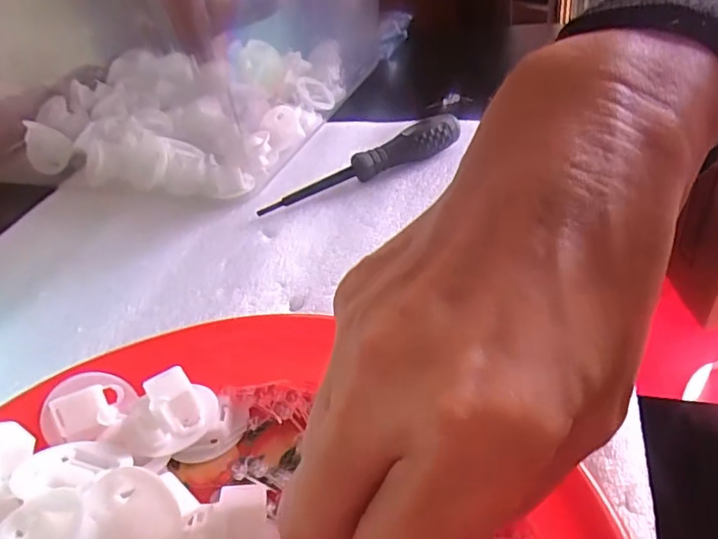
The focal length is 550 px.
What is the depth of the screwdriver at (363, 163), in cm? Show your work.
Edge pixels: (261, 216), (454, 116)
Actual span across the line of sight ~ 14.1 cm
Apparent span = sqrt((454 - 261)**2 + (216 - 116)**2) = 217 px
Depth = focal length * actual span / apparent span = 550 * 14.1 / 217 = 35.7 cm
